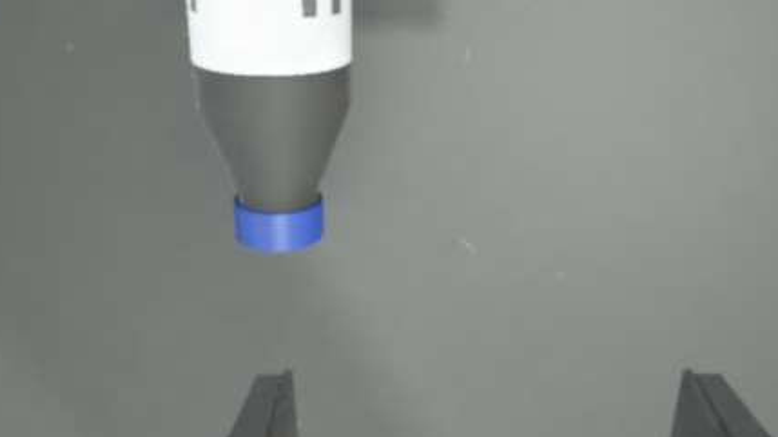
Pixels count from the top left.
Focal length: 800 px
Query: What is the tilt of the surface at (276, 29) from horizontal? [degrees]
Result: 14 degrees
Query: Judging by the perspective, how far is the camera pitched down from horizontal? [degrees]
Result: 67 degrees
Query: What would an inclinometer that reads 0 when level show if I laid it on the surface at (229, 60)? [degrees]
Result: 19 degrees
